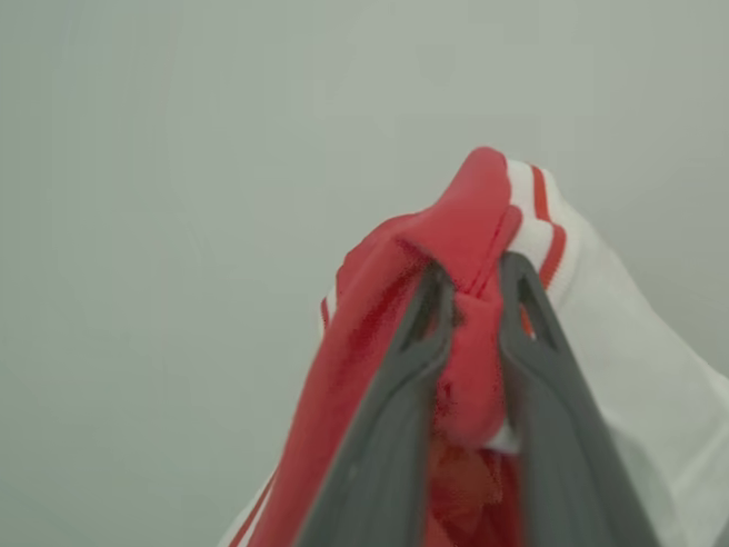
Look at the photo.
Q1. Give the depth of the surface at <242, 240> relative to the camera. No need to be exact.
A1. 19 inches

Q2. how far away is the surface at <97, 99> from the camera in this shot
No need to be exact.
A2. 18 inches

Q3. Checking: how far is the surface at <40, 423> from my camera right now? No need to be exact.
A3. 21 inches

